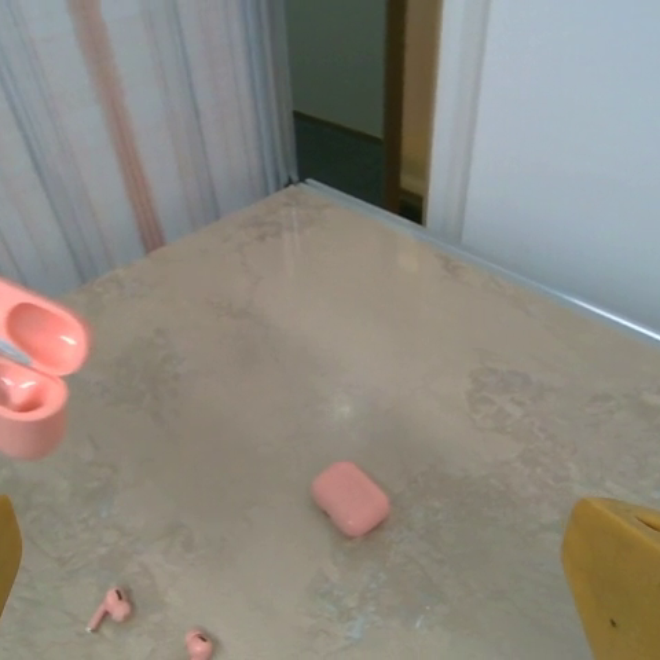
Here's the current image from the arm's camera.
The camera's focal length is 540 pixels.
In a sideways sweep starting at the far right edge of the camera view, does the gripper line up with the lid before or after its current spot?
After.

Would an arrow drawn from the gripper pointing toward the lid aim to the left or right?
Left.

Turn the image a quarter turn anticlockwise: which of the small pink earbud at [116, 605] or the lid is then nearer the right-hand edge?
The small pink earbud.

